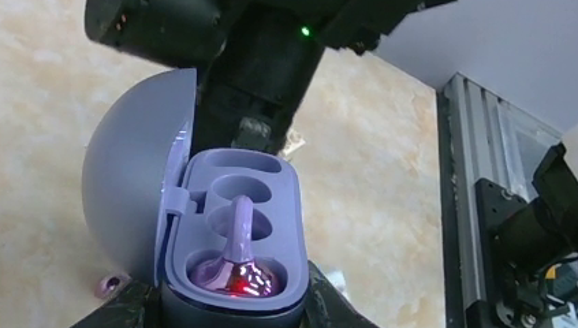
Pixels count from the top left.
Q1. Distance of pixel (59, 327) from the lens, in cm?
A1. 35.0 cm

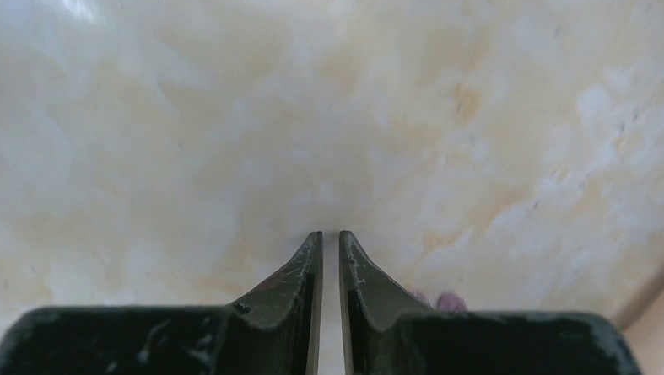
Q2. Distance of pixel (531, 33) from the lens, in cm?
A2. 13.1 cm

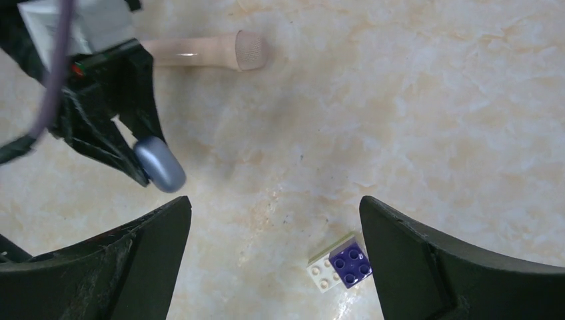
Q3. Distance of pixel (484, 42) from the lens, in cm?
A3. 34.0 cm

